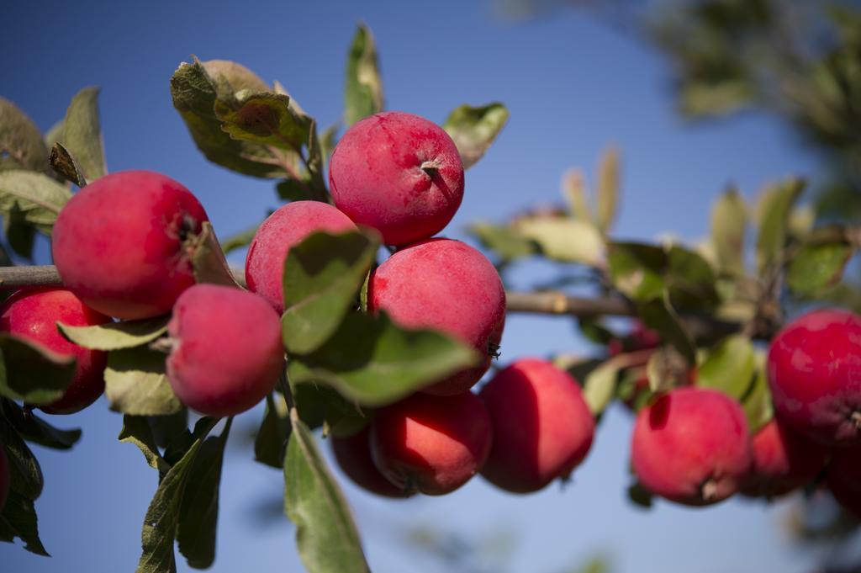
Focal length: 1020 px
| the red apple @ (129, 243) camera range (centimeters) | 30 |
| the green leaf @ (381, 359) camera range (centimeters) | 28 |
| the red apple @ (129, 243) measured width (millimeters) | 44 |
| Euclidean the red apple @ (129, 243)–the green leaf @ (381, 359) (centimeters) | 9 |
